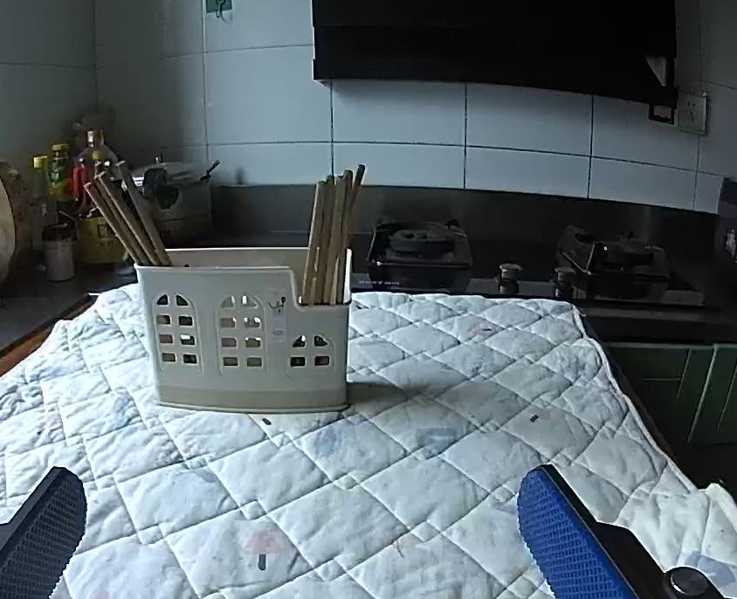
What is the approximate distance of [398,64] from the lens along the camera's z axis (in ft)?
3.816

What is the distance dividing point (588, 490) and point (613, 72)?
3.585 feet

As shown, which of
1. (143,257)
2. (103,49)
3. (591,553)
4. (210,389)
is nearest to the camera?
(591,553)

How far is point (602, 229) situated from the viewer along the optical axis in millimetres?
1290

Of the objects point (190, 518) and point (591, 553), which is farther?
point (190, 518)

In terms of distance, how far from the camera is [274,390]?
490 mm

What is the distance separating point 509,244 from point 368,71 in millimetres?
525

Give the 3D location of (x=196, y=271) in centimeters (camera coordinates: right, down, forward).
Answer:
(-14.8, -2.4, 44.7)

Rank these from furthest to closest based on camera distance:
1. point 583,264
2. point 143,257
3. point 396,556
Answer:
1. point 583,264
2. point 143,257
3. point 396,556

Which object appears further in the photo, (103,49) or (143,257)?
(103,49)

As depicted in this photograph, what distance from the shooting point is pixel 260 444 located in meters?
0.447

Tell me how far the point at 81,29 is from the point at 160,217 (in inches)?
24.24

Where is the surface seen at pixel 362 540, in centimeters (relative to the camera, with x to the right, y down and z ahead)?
(-0.1, 16.2, 33.9)

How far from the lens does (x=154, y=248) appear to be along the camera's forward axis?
1.446 ft

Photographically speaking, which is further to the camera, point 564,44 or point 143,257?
point 564,44

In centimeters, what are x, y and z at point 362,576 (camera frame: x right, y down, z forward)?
(0.1, 17.4, 30.8)

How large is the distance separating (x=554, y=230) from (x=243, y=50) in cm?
90.1

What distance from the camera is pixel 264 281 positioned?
17.84 inches

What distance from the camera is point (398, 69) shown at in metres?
1.168

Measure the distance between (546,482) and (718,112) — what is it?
151.7 centimetres

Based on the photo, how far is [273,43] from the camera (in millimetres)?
1225

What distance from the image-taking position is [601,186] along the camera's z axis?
1.278m

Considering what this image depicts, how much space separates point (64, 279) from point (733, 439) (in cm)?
139.8
